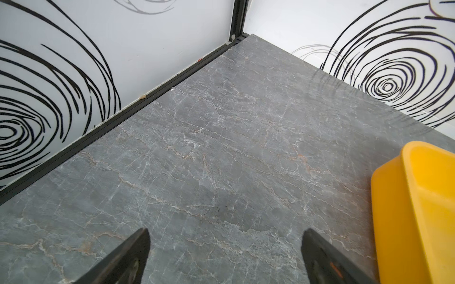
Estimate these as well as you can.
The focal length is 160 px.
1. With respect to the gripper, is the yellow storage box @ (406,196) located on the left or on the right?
right
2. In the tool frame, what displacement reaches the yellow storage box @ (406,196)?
right: 214 mm; down: 50 mm; forward: 79 mm
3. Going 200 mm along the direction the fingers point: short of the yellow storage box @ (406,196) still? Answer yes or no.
no
